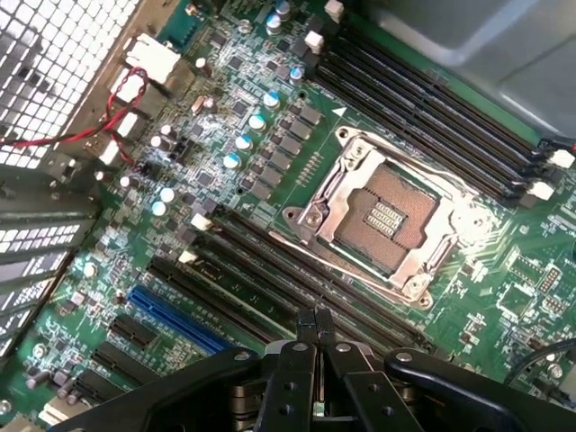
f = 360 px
**So how far away from us is the surface at [64, 176] in this picture?**
It's 18.2 centimeters away.

**So how far away from us is the surface at [150, 401] in this picture?**
It's 8.0 centimeters away.

**So how far away from us is the surface at [121, 114] in this picture?**
It's 19.1 centimeters away.

**So how far away from us is the surface at [417, 257] in this picture?**
It's 20.1 centimeters away.

**So how far away from us is the surface at [555, 132] in this picture?**
It's 19.4 centimeters away.

**So how far away from us is the surface at [74, 215] in this picture?**
It's 18.6 centimeters away.

**For this image, is the surface at [286, 55] less than 9 centimeters away from the camera? (yes/no)**
No

